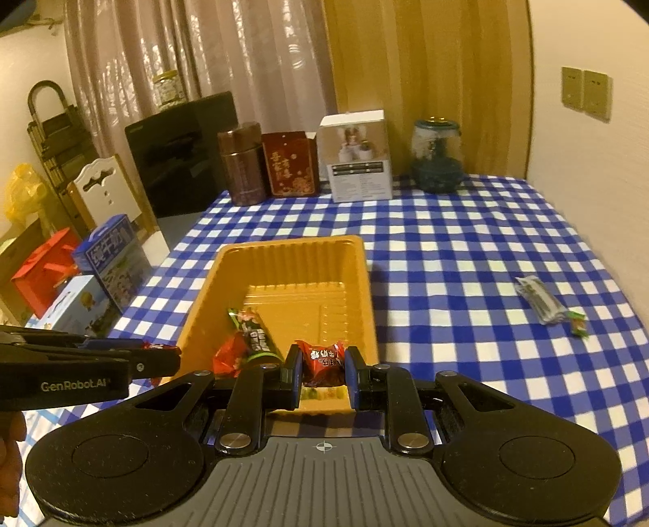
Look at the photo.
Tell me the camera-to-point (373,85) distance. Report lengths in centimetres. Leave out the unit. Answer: 59.7
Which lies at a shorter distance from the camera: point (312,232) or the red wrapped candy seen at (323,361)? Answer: red wrapped candy seen at (323,361)
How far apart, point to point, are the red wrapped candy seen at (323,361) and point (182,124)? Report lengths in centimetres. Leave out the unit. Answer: 91.9
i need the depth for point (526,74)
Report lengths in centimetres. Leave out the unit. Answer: 48.9
